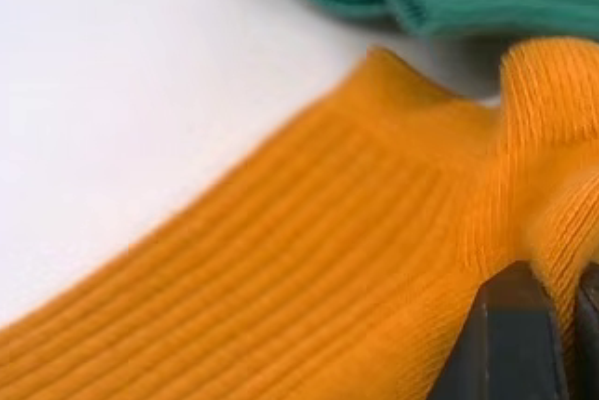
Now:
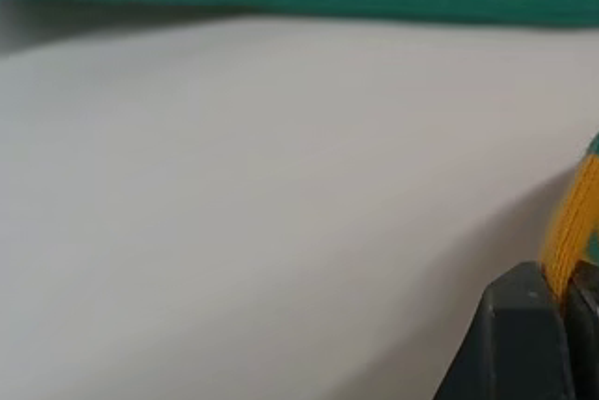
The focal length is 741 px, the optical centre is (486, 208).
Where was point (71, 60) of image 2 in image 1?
hidden
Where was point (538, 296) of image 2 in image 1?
on the gripper
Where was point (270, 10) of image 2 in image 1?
out of view
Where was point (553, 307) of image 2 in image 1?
on the gripper
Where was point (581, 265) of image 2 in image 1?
on the gripper
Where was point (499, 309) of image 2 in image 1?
on the gripper
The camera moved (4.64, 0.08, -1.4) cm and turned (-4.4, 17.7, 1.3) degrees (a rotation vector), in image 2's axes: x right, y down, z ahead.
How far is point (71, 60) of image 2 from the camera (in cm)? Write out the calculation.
Same point in image 1: hidden, so can't triangulate
Depth ≈ 14.7 cm
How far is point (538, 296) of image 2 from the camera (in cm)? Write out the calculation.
Same point in image 1: it moves with the camera, so can't triangulate
Depth ≈ 7.8 cm
